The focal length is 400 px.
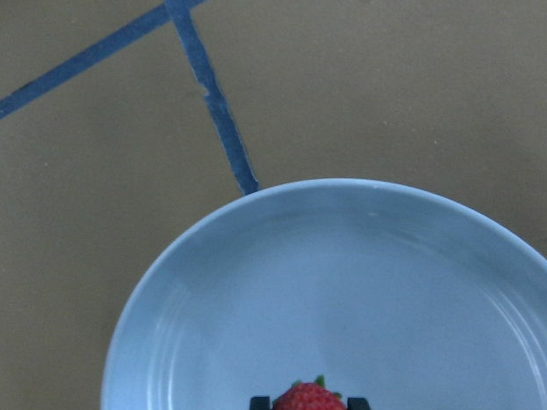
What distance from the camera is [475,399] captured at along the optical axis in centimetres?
16.0

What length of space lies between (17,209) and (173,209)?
9.2 centimetres

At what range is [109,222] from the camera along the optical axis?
205 millimetres

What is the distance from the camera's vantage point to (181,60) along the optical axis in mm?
194

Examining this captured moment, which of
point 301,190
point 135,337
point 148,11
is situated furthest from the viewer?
point 148,11

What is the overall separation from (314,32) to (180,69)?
0.066 meters

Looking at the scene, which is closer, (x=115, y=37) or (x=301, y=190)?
(x=301, y=190)

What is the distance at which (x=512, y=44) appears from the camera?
0.528 feet

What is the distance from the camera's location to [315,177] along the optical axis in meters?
0.180

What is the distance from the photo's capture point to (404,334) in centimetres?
16.7

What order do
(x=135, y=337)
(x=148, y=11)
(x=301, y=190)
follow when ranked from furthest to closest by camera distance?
(x=148, y=11) > (x=135, y=337) > (x=301, y=190)

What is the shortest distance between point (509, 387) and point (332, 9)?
0.172m

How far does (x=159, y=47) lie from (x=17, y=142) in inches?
3.72

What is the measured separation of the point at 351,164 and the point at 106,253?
0.129 meters

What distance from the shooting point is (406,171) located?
0.171m

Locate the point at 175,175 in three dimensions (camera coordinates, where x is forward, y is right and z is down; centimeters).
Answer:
(19.6, -4.7, -1.4)

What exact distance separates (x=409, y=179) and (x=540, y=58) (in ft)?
0.225

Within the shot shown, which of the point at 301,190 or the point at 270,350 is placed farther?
the point at 270,350

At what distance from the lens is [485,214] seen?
163mm

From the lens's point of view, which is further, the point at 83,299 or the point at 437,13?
the point at 83,299

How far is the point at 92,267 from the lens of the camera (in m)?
0.207

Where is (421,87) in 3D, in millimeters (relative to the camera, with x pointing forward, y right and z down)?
(169, 62, -49)

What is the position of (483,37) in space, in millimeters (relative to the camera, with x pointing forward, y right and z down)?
(164, 86, -68)
